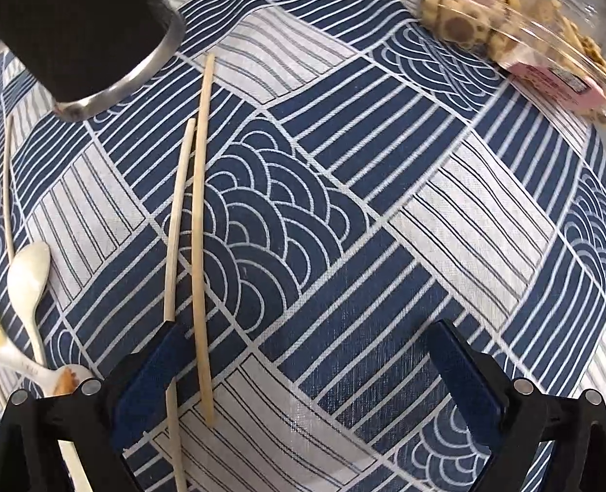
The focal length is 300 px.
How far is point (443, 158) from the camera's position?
127 mm

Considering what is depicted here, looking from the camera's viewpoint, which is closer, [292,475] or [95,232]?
[292,475]

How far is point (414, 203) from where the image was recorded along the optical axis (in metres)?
0.123

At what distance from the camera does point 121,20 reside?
0.105 m

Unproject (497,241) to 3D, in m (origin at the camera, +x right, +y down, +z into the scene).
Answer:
(0.091, -0.002, 0.118)

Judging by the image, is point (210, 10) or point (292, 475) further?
point (210, 10)

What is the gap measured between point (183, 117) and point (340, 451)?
0.173 m

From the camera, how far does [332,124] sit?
0.132m

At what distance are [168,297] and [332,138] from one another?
0.330ft

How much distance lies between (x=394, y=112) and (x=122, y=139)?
0.145m

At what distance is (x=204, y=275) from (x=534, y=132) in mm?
201

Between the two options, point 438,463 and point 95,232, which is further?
point 95,232

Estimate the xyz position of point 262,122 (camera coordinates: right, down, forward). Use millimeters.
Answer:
(-20, -59, 133)

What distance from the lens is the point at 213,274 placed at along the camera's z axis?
11.8 cm

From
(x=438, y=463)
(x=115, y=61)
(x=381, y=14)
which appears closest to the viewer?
(x=438, y=463)

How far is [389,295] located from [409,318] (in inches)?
0.52

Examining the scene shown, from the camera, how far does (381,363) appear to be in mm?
109

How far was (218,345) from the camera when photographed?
11.2 cm

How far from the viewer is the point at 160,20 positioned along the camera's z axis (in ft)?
0.427

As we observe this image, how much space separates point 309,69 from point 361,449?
0.184 m

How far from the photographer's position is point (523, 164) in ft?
0.416

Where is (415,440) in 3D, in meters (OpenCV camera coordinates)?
(0.048, 0.083, 0.101)

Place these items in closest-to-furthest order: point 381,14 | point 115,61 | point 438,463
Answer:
point 438,463 → point 115,61 → point 381,14
